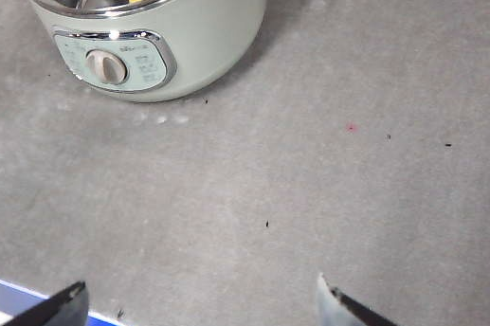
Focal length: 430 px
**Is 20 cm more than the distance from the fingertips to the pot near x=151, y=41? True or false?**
false

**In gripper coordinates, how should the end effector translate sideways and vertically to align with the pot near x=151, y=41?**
left 5.2 cm, up 7.5 cm

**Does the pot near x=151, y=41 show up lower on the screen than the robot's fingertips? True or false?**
false

